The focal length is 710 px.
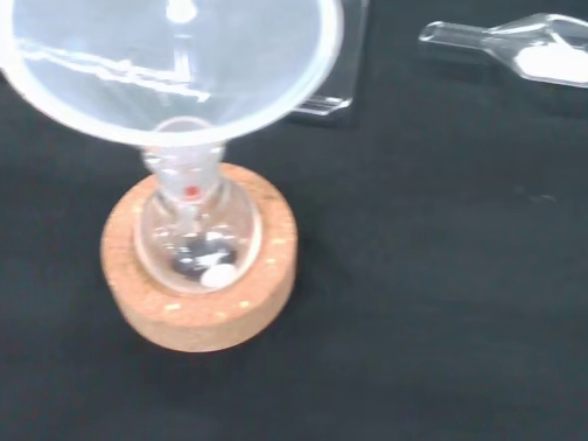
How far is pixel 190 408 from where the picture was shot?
0.954ft

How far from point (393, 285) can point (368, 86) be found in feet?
0.388

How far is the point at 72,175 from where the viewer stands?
1.138ft

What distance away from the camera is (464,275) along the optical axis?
32.4 cm

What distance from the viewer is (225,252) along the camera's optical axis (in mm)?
287

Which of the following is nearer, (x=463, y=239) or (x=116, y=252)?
(x=116, y=252)

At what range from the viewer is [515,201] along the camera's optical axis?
345mm

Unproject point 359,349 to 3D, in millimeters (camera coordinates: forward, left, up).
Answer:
(305, -28, -55)

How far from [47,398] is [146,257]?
0.069 metres

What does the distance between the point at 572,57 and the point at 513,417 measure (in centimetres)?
20.3

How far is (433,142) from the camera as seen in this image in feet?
1.190

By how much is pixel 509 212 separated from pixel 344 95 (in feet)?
0.347

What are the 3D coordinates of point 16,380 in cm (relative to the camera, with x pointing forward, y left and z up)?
(29.5, 11.1, -6.4)

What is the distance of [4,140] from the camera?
1.170 feet

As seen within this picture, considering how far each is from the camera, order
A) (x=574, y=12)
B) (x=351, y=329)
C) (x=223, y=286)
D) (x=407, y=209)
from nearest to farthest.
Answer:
(x=223, y=286)
(x=351, y=329)
(x=407, y=209)
(x=574, y=12)

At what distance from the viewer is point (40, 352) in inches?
11.87

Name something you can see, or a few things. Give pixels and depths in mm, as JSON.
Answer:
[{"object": "small flask", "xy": [197, 237], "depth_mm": 280}, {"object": "weighing funnel", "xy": [539, 49], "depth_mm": 384}]

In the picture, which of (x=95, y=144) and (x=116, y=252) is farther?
(x=95, y=144)
